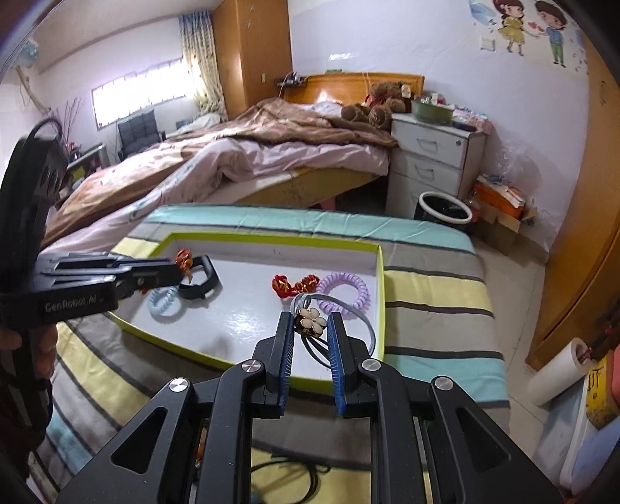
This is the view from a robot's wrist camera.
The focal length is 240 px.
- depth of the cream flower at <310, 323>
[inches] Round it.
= 5
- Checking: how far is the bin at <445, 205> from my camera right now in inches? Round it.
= 36
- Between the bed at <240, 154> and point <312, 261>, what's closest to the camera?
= point <312, 261>
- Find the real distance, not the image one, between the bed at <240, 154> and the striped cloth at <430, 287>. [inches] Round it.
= 29
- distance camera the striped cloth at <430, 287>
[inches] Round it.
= 9
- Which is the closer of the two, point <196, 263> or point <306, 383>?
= point <306, 383>
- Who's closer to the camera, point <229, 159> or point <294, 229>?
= point <294, 229>
